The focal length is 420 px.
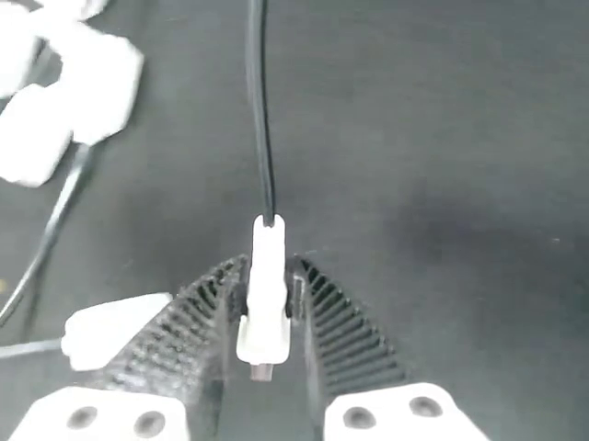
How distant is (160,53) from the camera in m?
0.239

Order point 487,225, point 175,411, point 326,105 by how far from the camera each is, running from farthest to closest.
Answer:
point 326,105 > point 487,225 > point 175,411

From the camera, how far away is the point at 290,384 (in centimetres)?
20.3

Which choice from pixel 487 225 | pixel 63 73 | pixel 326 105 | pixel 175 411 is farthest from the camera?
pixel 63 73

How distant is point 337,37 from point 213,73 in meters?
0.069

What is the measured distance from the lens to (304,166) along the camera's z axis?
215 millimetres

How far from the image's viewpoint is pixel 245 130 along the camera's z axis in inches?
8.80

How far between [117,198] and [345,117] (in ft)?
0.434

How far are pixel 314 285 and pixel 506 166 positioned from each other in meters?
0.132

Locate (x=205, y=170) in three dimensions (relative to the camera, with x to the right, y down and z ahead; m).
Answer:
(-0.045, -0.024, 0.225)

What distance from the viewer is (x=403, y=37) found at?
0.213 m

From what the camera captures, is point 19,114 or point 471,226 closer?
point 471,226

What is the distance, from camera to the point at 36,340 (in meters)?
0.232

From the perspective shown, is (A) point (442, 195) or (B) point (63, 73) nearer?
(A) point (442, 195)

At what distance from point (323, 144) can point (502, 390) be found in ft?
0.461

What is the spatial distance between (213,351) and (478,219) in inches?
5.96

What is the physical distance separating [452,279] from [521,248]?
34 millimetres

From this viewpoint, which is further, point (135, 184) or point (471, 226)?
point (135, 184)

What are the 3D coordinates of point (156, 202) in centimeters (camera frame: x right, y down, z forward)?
(-7.2, -0.6, 22.8)

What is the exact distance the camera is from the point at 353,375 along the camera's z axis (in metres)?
0.085

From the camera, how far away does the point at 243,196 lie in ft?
0.720

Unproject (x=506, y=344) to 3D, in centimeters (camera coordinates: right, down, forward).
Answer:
(9.7, 5.8, 18.8)

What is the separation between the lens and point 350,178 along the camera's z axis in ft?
0.689
